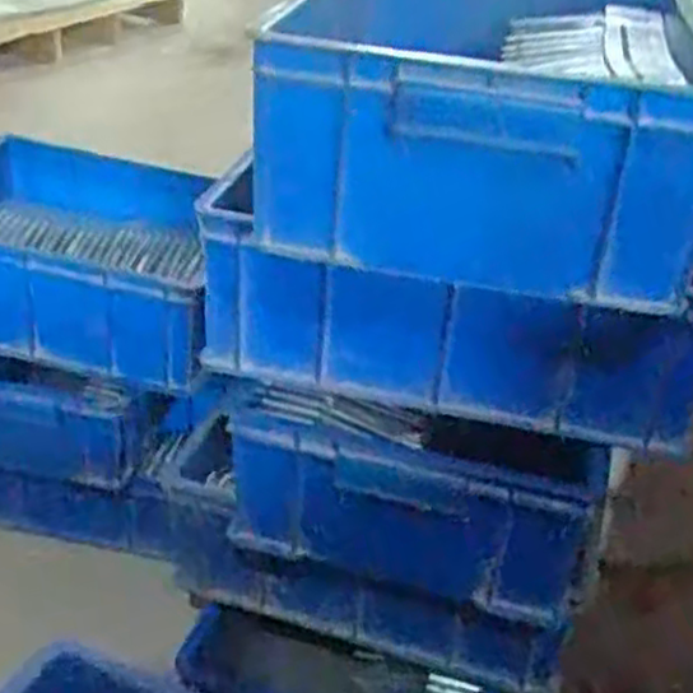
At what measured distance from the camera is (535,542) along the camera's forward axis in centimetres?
72.8

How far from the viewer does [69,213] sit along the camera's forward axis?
1161 millimetres

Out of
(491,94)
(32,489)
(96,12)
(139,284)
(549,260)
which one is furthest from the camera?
(96,12)

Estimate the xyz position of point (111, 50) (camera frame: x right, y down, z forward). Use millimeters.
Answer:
(-651, -820, 2541)

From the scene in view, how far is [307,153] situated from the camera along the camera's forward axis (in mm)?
588

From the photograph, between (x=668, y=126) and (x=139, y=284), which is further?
(x=139, y=284)

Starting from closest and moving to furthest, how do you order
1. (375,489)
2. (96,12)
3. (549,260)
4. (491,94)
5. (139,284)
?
(491,94)
(549,260)
(375,489)
(139,284)
(96,12)

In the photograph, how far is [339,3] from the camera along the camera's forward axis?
0.95m

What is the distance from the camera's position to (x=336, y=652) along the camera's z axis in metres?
0.92

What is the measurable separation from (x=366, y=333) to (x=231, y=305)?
0.11 m

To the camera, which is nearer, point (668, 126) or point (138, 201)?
point (668, 126)

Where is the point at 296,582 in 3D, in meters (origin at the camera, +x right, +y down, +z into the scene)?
(-0.048, 0.224, 0.881)

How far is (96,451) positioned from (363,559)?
406mm

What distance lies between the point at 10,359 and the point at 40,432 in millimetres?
88

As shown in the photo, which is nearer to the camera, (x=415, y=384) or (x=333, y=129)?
(x=333, y=129)

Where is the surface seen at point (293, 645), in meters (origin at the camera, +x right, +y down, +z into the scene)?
(-0.052, 0.296, 0.924)

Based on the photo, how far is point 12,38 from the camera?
230.2 cm

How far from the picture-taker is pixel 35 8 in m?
2.35

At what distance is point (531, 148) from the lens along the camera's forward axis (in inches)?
21.77

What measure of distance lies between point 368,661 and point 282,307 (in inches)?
16.05

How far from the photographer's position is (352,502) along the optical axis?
728 mm

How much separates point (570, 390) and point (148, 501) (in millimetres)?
566

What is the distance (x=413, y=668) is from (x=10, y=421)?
513 millimetres
